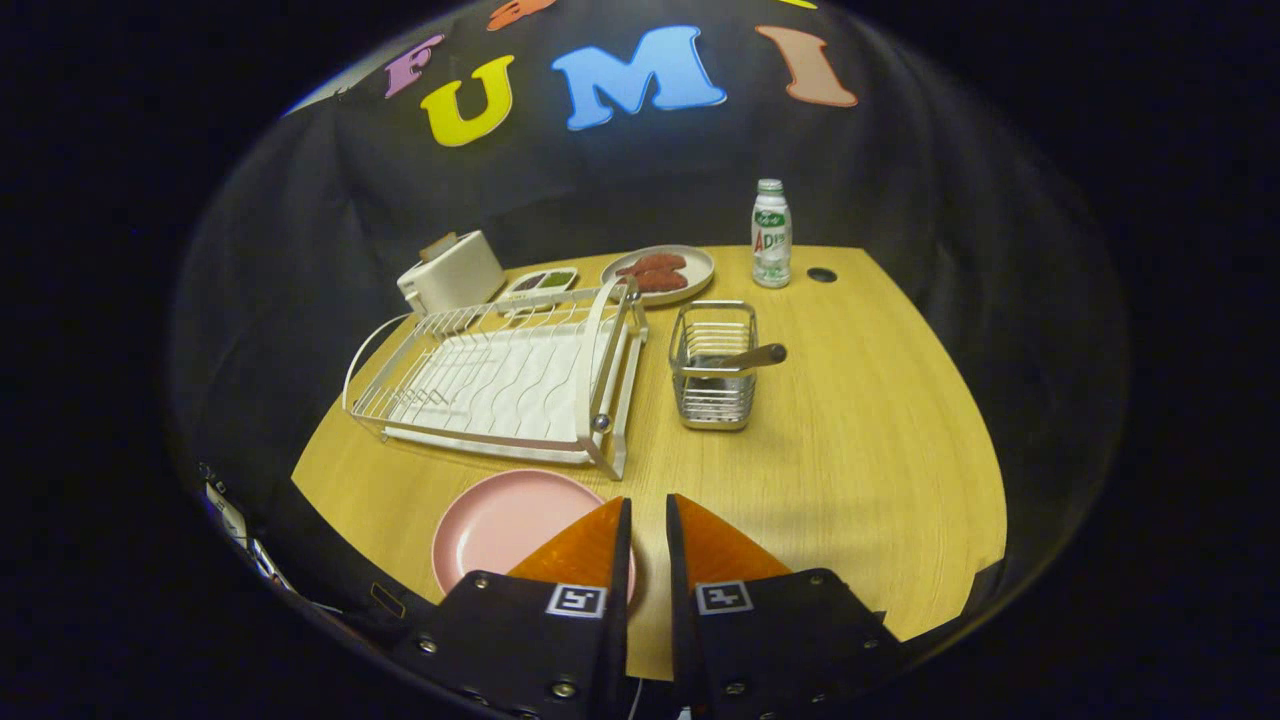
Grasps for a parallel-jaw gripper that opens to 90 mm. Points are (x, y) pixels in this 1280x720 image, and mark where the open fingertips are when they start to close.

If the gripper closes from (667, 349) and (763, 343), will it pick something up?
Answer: Yes

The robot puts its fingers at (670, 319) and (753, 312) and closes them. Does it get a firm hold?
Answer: No

